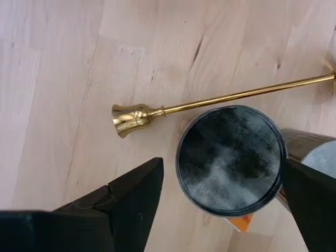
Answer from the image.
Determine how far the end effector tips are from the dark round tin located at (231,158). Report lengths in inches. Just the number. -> 2.0
